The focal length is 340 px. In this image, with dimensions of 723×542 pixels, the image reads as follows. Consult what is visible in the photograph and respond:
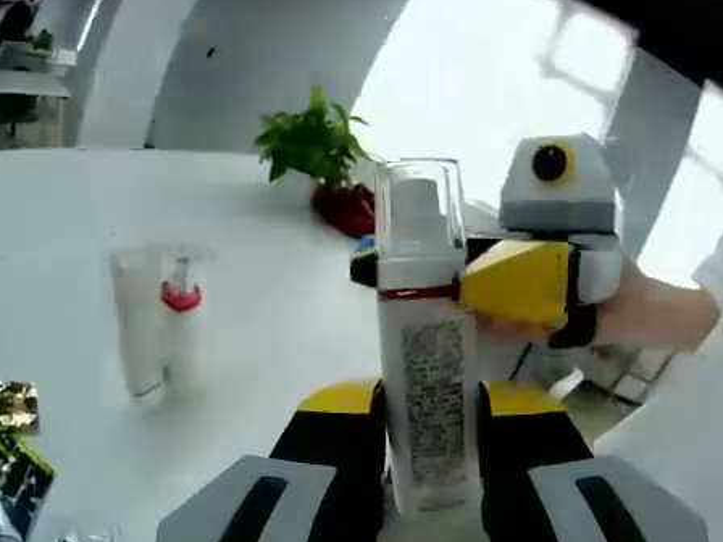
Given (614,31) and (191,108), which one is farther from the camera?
(191,108)

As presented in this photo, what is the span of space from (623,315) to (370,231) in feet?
2.79

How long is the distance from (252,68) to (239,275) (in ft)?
8.30

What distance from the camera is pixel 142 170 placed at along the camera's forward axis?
2.737 ft

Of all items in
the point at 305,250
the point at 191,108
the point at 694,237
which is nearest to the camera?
the point at 305,250

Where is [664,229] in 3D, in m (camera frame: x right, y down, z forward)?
(2.090, -0.236, 1.682)

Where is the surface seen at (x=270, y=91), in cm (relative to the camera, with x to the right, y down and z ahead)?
(-78.2, -139.4, 239.4)

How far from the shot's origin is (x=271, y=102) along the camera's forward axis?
2419mm

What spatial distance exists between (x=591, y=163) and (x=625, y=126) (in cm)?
237.9

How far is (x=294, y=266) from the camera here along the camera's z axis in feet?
2.38

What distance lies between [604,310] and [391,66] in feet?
7.99

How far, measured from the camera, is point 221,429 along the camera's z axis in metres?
0.32

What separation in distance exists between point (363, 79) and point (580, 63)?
5.180ft

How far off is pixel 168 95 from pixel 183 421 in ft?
11.28

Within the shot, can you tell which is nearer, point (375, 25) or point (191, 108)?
point (375, 25)

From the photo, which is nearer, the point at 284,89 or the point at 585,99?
the point at 585,99

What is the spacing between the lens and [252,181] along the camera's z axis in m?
1.17

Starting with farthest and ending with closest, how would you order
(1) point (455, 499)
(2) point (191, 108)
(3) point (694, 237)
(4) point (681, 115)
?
(2) point (191, 108) → (3) point (694, 237) → (4) point (681, 115) → (1) point (455, 499)

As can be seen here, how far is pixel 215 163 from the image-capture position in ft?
3.91

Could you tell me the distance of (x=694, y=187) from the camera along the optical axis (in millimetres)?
1510

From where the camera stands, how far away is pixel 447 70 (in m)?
2.01

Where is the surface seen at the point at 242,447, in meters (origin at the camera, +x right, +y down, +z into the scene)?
(-0.129, 0.183, 0.307)

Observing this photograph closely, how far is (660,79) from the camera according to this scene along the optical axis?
1.42m
